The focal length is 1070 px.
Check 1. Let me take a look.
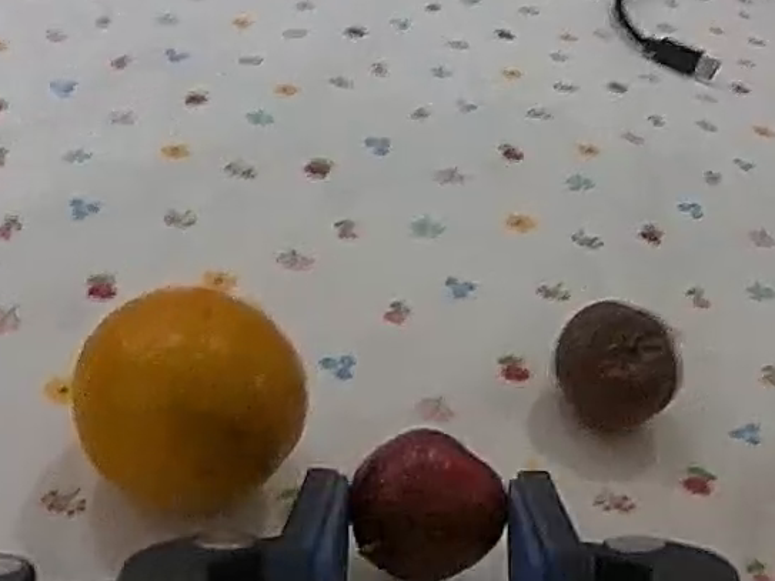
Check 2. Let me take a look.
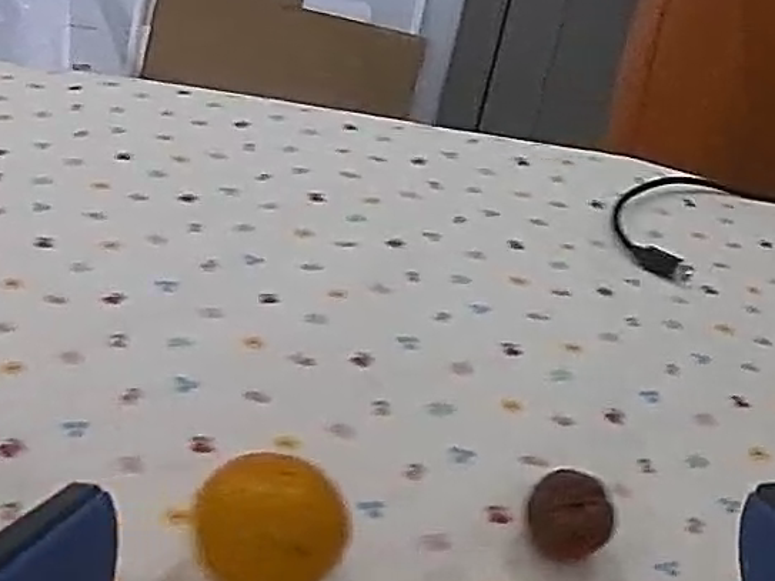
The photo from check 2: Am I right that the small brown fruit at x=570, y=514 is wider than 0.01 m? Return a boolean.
true
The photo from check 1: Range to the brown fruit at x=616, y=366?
The brown fruit at x=616, y=366 sits about 0.208 m away.
